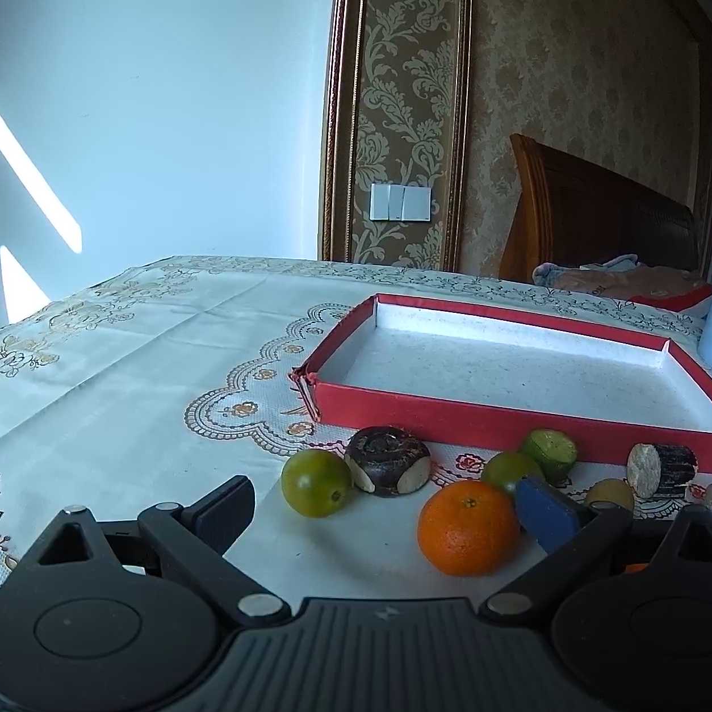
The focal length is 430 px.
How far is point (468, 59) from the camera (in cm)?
90.7
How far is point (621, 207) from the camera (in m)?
1.477
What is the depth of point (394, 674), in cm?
4.6
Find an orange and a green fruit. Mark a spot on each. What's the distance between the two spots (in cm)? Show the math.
Orange: at (468, 529), depth ≈ 15.8 cm
Green fruit: at (316, 482), depth ≈ 18.5 cm
Gap in the image plane ≈ 6.5 cm
Depth gap = 18.5 − 15.8 = 2.7 cm
Straight-line distance = √(gap in the image plane² + depth gap²) = √(6.5² + 2.7²) = 7.0 cm
